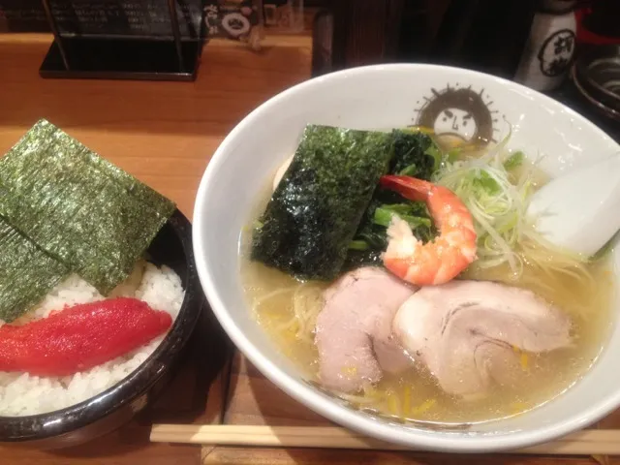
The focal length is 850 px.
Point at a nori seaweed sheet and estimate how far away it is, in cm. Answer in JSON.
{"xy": [321, 201], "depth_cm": 40.5}
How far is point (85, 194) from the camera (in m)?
0.419
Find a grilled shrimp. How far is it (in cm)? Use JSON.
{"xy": [437, 250], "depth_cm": 39.0}
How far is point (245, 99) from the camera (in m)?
0.526
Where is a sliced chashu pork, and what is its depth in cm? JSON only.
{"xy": [477, 332], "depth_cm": 37.4}
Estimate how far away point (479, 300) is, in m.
0.380
